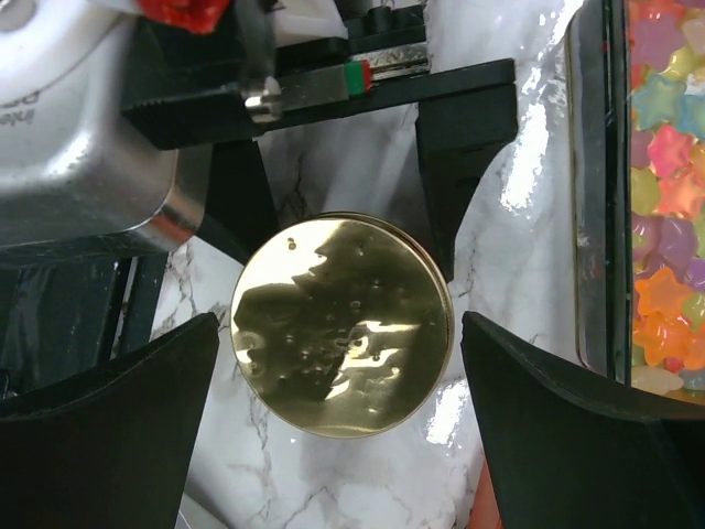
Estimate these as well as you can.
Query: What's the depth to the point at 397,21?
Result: 98 millimeters
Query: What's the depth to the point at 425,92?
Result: 94 millimeters
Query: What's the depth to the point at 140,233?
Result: 61 millimeters
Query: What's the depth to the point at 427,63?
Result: 98 millimeters
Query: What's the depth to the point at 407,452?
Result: 223 millimeters
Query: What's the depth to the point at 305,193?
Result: 222 millimeters
